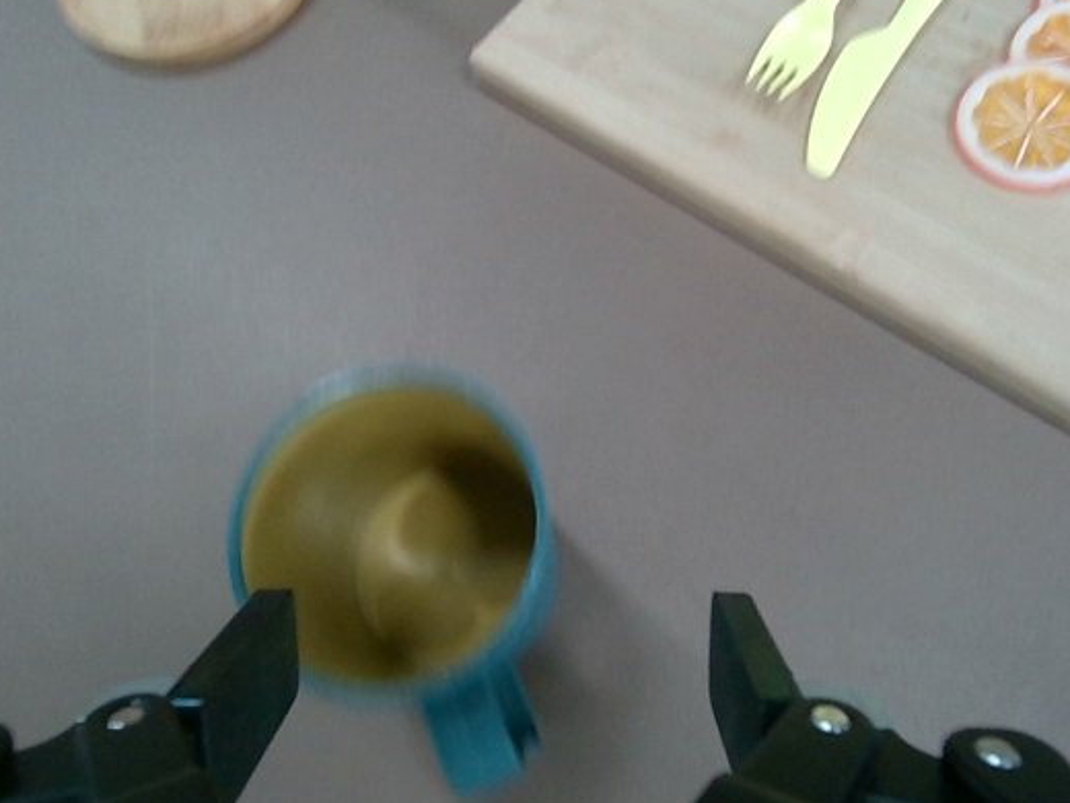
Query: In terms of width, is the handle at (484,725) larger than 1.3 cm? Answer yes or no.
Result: Yes.
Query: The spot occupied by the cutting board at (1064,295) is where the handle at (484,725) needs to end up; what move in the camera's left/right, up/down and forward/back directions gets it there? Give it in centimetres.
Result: Right: 21.0 cm, up: 12.5 cm and forward: 7.3 cm.
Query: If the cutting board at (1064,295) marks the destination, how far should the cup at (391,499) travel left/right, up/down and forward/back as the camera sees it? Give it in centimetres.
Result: Right: 24.3 cm, up: 6.8 cm and forward: 4.0 cm.
